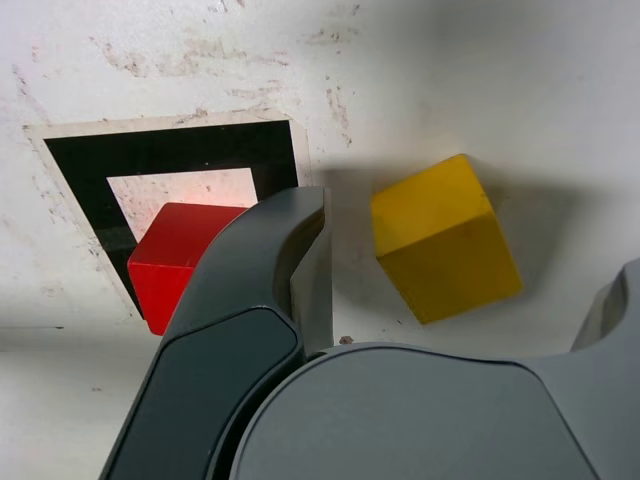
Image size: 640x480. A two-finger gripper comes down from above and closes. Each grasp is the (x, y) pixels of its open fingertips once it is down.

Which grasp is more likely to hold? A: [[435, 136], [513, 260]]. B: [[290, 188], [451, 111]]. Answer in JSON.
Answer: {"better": "A", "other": "misses"}

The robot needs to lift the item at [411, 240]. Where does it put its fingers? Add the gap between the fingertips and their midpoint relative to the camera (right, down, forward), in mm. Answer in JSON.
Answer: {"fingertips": [[365, 254], [514, 192]], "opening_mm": 63, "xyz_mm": [48, -6, 159]}

